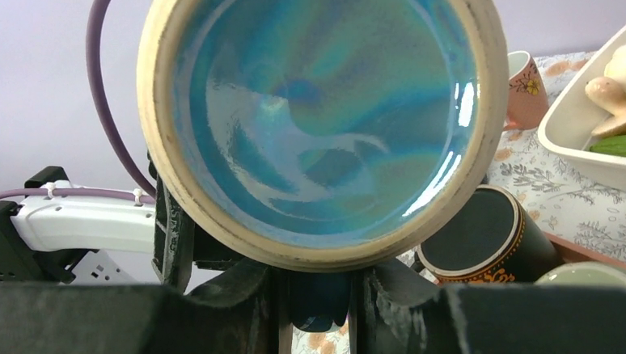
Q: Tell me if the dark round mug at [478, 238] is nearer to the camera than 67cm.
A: Yes.
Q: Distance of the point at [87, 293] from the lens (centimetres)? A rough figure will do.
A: 3cm.
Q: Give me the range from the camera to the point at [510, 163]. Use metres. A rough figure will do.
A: 0.51m.
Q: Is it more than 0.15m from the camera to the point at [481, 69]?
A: No.
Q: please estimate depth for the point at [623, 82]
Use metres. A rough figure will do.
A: 0.39m.
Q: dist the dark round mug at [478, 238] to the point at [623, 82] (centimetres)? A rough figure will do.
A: 28cm.
